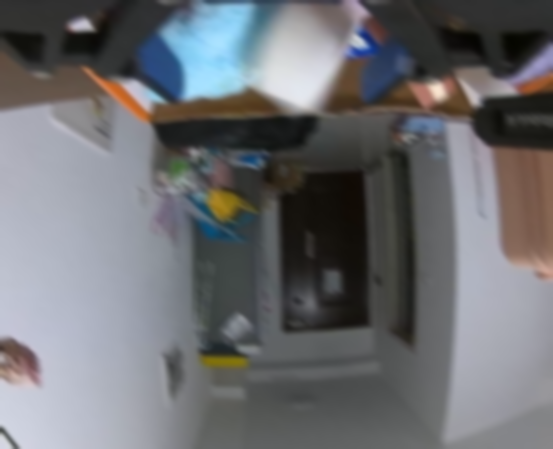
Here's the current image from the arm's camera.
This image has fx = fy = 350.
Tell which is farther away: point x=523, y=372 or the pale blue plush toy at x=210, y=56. point x=523, y=372
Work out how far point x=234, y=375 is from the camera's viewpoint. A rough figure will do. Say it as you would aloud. three hundred forty-nine centimetres
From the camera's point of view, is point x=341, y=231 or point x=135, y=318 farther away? point x=341, y=231
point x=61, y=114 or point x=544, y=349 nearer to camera point x=61, y=114
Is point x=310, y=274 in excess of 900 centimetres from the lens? no
